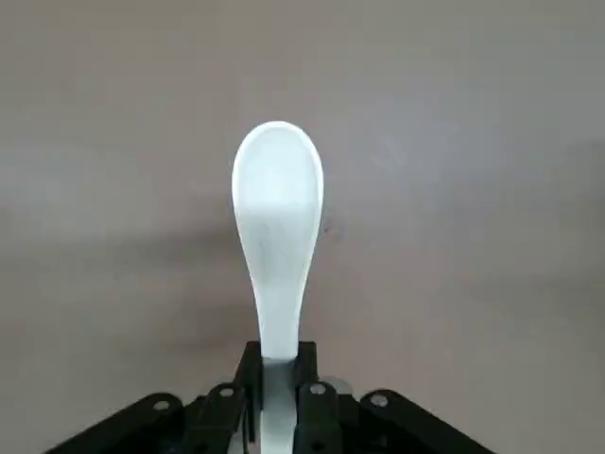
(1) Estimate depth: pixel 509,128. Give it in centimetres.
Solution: 32.6 cm
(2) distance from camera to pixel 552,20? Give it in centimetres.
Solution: 31.8 cm
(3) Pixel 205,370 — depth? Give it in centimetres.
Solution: 35.4 cm
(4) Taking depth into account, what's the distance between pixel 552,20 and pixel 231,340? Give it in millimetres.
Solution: 408 mm
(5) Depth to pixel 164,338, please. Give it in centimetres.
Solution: 35.2 cm
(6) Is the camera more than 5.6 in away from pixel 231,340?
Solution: yep
